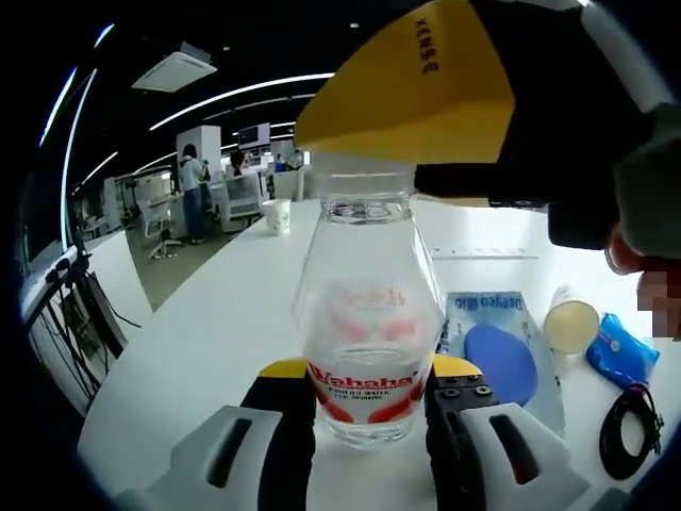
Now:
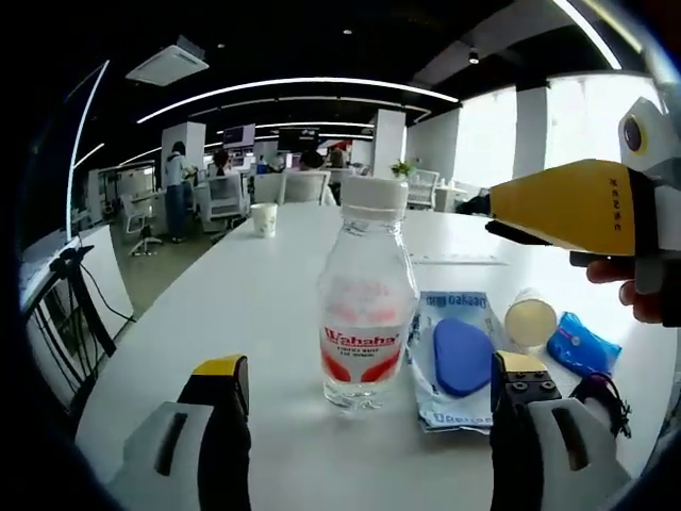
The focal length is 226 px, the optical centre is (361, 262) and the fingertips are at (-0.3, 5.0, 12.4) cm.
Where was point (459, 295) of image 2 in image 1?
[492, 296]
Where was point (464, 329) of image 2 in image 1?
[498, 336]
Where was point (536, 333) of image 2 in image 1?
[577, 339]
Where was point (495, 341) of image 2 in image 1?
[533, 349]
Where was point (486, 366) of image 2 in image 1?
[525, 382]
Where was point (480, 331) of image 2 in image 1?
[517, 338]
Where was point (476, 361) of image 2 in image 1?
[514, 374]
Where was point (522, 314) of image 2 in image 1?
[563, 317]
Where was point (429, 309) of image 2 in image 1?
[458, 313]
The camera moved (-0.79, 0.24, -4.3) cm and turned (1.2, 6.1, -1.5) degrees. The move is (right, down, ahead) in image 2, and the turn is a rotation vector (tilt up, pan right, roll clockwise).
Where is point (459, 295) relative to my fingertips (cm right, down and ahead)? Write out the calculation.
Match in image 1: (492, 296)
Lens distortion: too large to triangulate
Depth by eye ≈ 29.4 cm
Right of the camera ≈ 13.6 cm
Down from the camera ≈ 4.5 cm
Offset = (right, down, depth) − fingertips = (13.6, 4.5, 29.4) − (-0.3, 5.0, 12.4) = (13.9, -0.5, 17.0) cm
Would the fingertips close on that exact spot? no
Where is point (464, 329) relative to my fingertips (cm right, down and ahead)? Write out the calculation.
Match in image 1: (498, 336)
Lens distortion: too large to triangulate
Depth by eye ≈ 24.7 cm
Right of the camera ≈ 12.5 cm
Down from the camera ≈ 8.1 cm
Offset = (right, down, depth) − fingertips = (12.5, 8.1, 24.7) − (-0.3, 5.0, 12.4) = (12.8, 3.1, 12.3) cm
Would the fingertips close on that exact spot? no
